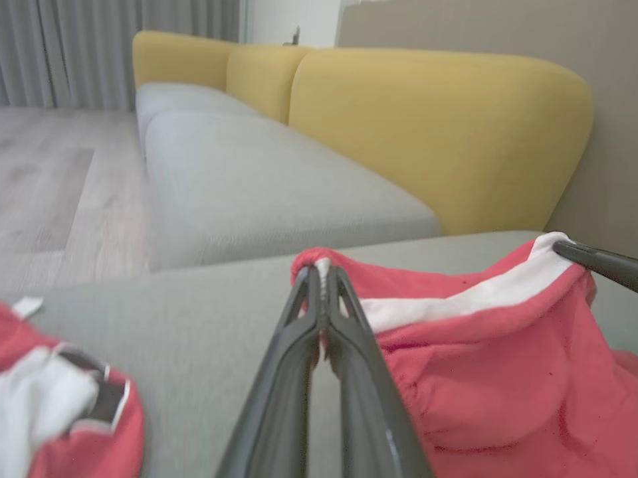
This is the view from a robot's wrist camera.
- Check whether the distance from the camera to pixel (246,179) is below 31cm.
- Nope.
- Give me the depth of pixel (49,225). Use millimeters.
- 1097mm.
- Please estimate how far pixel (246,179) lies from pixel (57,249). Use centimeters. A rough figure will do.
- 74cm.
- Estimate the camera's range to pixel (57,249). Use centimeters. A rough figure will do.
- 98cm.
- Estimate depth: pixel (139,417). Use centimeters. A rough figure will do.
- 18cm.
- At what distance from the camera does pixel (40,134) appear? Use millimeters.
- 2019mm.
